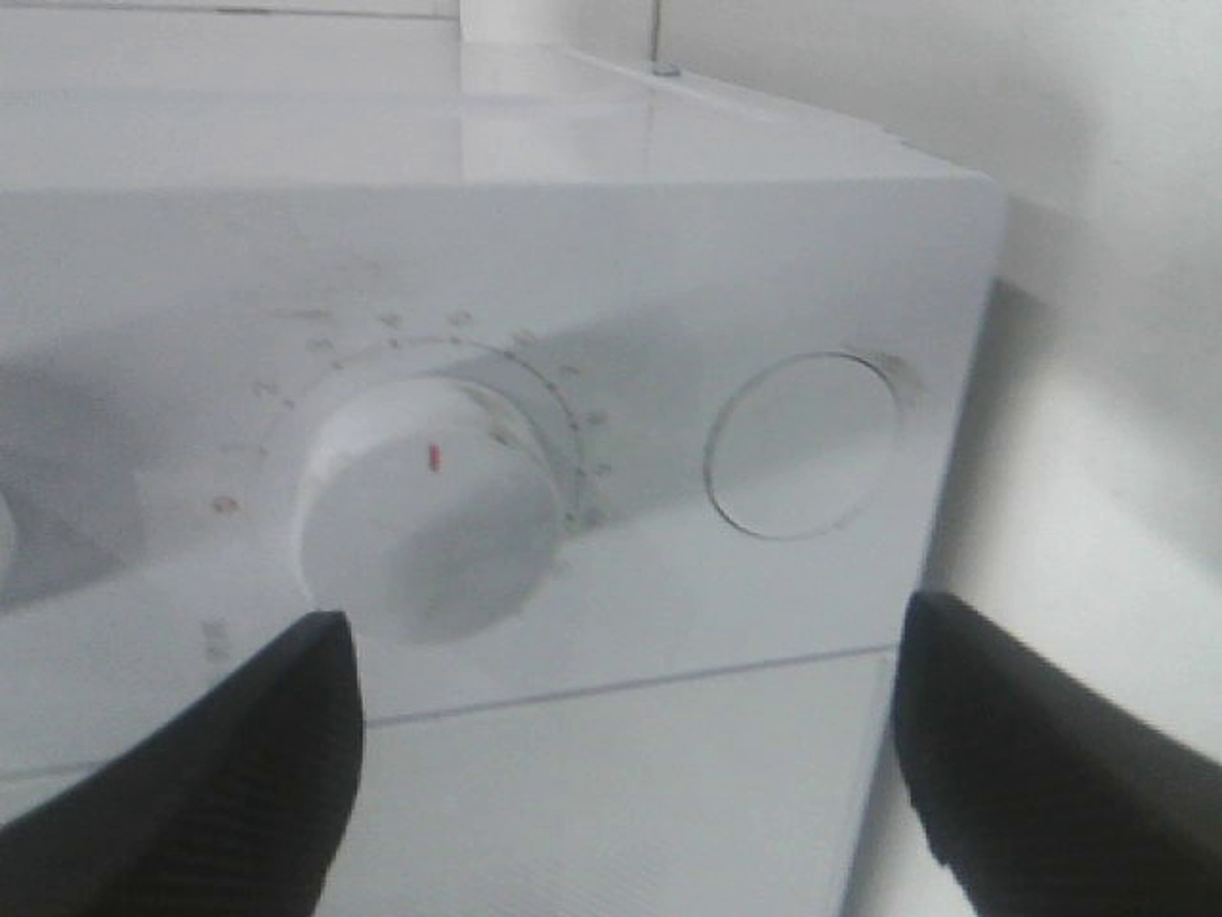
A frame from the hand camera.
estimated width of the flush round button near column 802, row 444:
3 centimetres.
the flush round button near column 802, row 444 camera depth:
16 centimetres.
